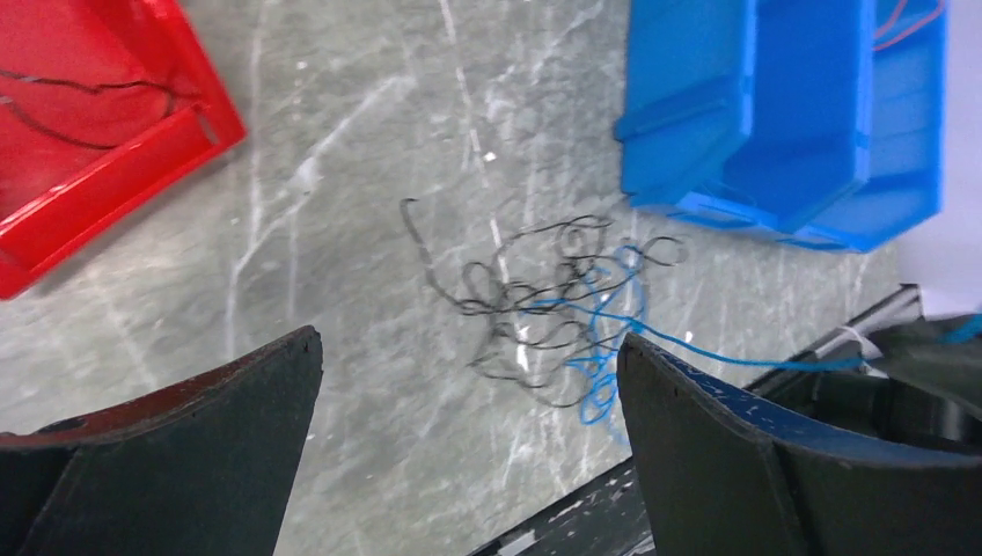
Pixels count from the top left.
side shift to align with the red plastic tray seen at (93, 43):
Left 0.180 metres.
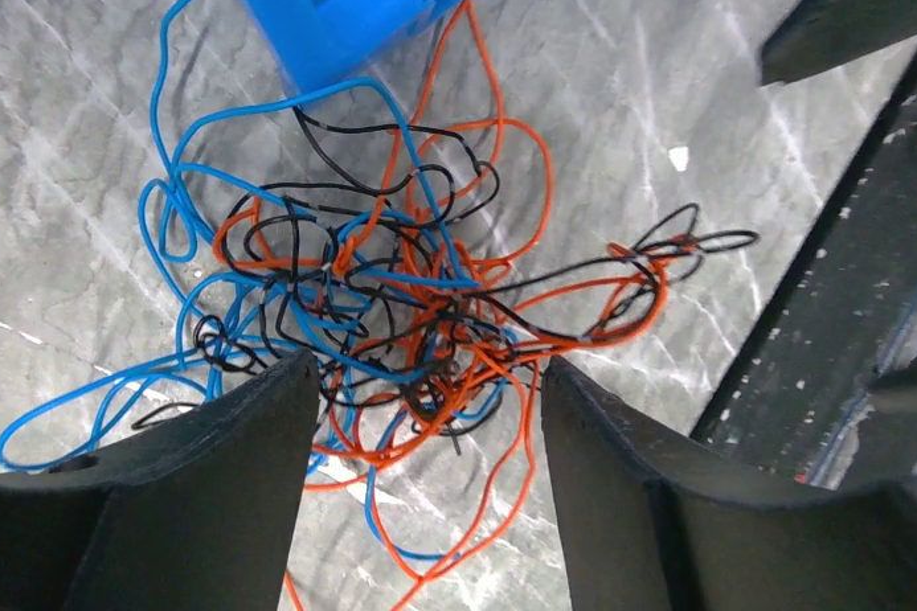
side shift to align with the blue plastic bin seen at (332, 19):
Left 0.022 metres.
